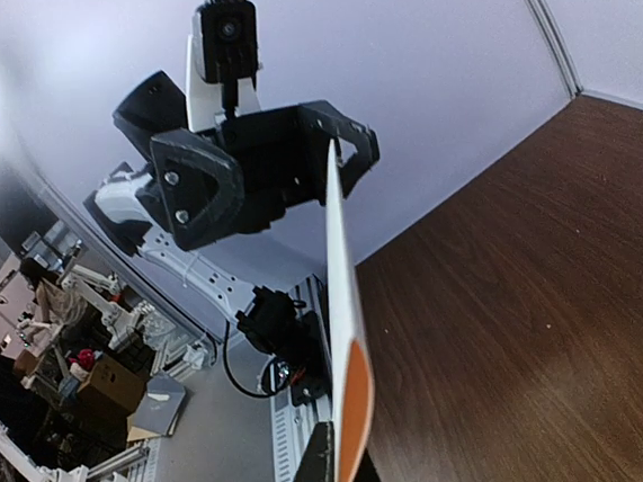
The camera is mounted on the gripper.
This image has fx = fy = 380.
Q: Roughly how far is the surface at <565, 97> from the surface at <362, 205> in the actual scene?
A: 533 millimetres
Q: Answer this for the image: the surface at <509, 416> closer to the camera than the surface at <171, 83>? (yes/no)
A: no
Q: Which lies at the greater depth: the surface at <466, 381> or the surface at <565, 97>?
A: the surface at <565, 97>
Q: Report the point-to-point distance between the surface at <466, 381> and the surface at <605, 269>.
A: 220 millimetres
